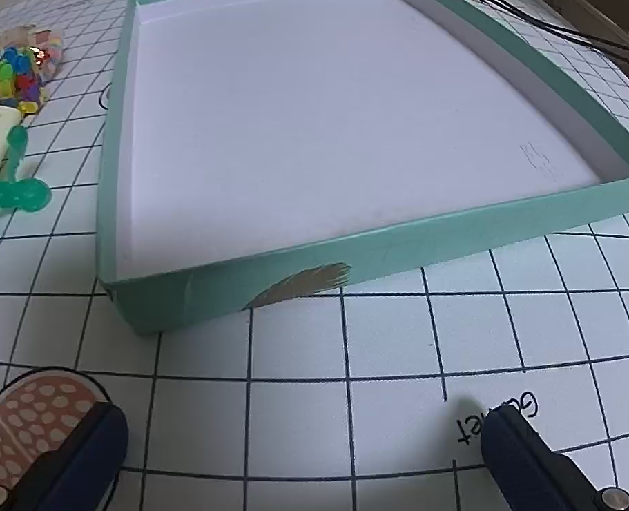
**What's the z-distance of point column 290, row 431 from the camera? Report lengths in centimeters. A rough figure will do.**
11 cm

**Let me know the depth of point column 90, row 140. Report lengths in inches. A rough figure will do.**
8 in

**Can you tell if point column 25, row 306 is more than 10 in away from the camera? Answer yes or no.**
no

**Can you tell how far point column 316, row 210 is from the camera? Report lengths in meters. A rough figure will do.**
0.16 m

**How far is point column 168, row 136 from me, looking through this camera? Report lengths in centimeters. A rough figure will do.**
19 cm

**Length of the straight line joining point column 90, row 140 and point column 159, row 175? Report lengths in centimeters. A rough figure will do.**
6 cm

